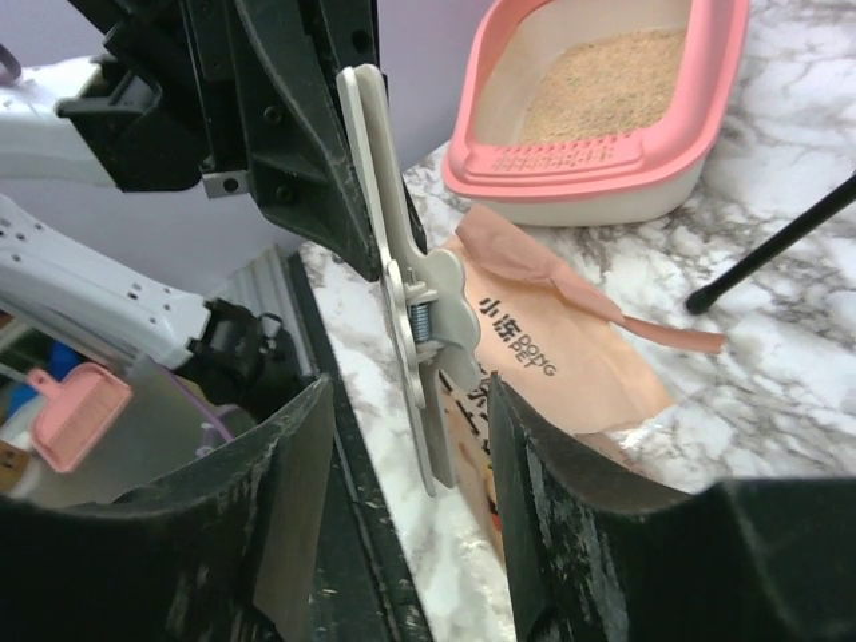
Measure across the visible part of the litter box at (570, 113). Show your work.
Actual span ~ 26.2 cm
Edges: (459, 113), (724, 113)
Apparent span = 724 - 459 = 265 px
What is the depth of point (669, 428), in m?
0.41
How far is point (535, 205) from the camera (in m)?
0.52
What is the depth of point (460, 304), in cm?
15.2
